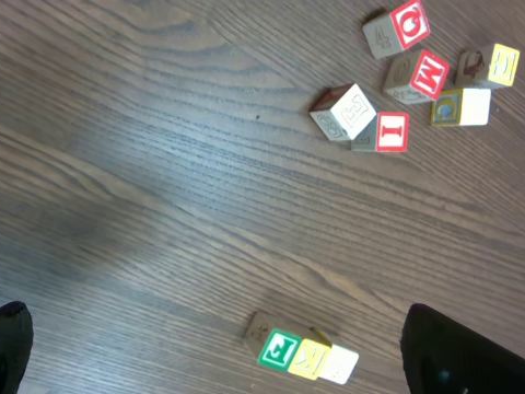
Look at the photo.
To line the gripper up with the green block seen at (282, 343), it should move 0.055 m right and 0.147 m down.
The forward distance from the fingertips along the gripper's pointing direction to the pale block seen at (487, 70) is 0.242 m.
Counting only the direction the gripper points, the green block seen at (282, 343) is ahead of the jaw tips by 0.124 m.
In the end effector's frame, the pale block seen at (487, 70)'s up/down displacement from the approach line is 0.038 m up.
In the pointing direction, the distance still to close between the jaws and the yellow block seen at (312, 354) is 0.127 m.
Taken left-right from the claw, the pale block seen at (487, 70) is located 0.231 m right.
According to the wrist camera, the yellow block seen at (312, 354) sits relative to the claw's center line at 0.163 m down.
